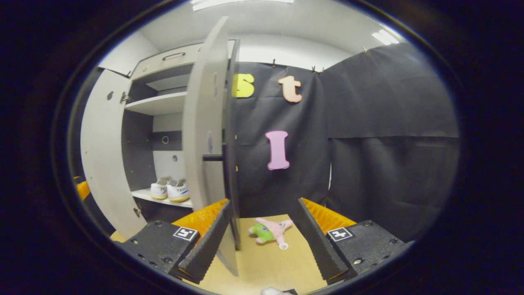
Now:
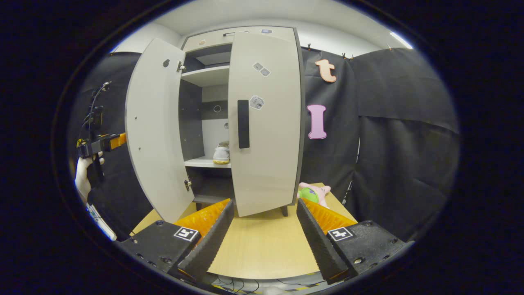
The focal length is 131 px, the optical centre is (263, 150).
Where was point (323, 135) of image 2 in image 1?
[286, 165]
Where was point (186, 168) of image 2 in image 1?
[133, 198]
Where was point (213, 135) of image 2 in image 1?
[161, 167]
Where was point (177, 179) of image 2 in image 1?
[127, 207]
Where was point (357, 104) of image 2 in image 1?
[327, 124]
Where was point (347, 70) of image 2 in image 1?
[316, 86]
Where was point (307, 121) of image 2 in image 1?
[265, 150]
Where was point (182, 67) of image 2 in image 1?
[126, 97]
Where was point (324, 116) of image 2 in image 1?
[287, 143]
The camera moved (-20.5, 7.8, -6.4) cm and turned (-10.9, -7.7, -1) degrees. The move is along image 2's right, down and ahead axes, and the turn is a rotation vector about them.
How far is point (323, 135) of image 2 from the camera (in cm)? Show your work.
Match in image 1: (286, 165)
Lens distortion: too large to triangulate
Depth by eye ≈ 100.9 cm
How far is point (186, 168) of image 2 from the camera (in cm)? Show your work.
Match in image 1: (133, 198)
Lens distortion: too large to triangulate
Depth by eye ≈ 51.7 cm
